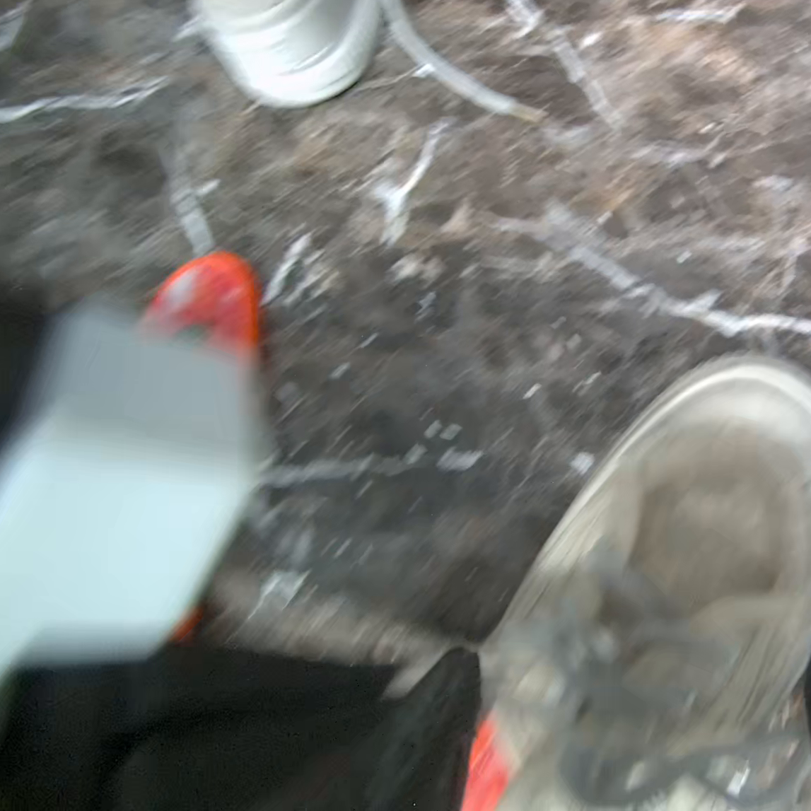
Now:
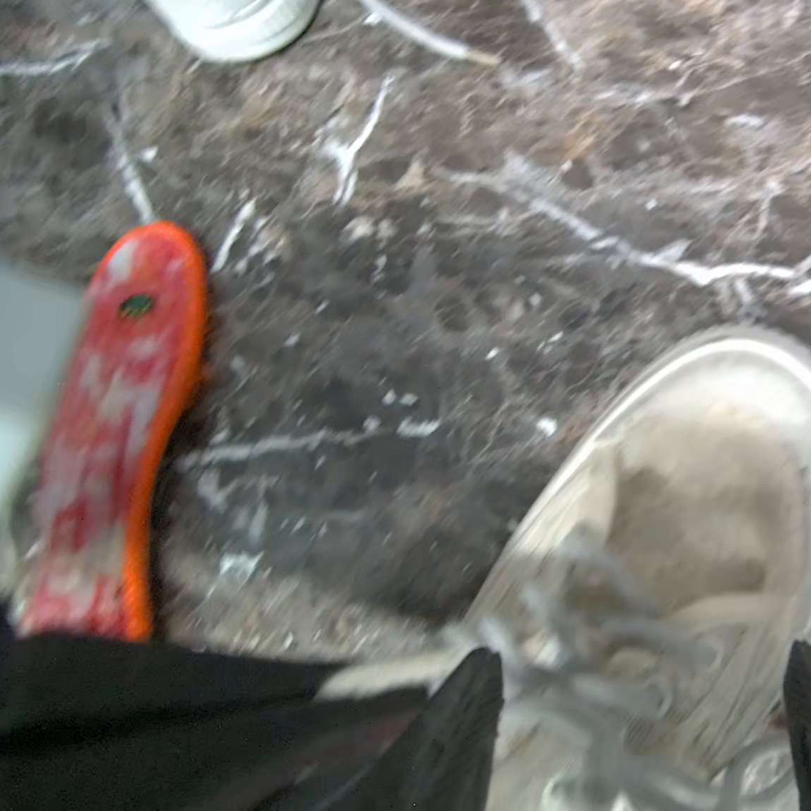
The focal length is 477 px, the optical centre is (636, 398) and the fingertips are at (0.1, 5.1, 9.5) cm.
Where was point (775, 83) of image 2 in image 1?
[800, 149]
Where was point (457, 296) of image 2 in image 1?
[499, 335]
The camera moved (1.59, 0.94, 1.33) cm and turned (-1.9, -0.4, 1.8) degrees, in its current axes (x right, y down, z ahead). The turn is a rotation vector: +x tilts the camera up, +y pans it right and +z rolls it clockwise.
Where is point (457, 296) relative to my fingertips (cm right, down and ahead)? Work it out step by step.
In image 1: (499, 335)
Lens distortion: small
With the camera's turn undone = (499, 335) rotated by (1.9, 0.4, -1.8) degrees = (500, 323)
Disparity in x = 500 - 457 = 43 px
Pixels from centre = 500 - 636 = -136 px
Depth = (focal length * move right - pixels from centre * move ahead) / disparity = (477 * 1.59 - (-136) * 1.33) / 43 = (758.43 - (-180.88)) / 43 = 939.31 / 43 = 21.8 cm
Right of the camera ~ -8.2 cm
Down from the camera ~ -4.3 cm
From the fingertips = (right, down, depth) - fingertips = (-8.2, -4.3, 21.8) - (0.1, 5.1, 9.5) = (-8.3, -9.4, 12.3) cm
Between the fingers? no
